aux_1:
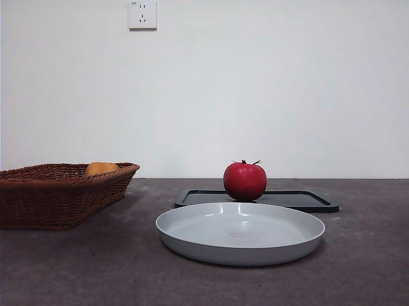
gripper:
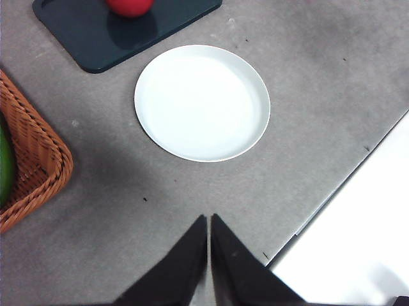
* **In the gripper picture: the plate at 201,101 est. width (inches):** 7.4
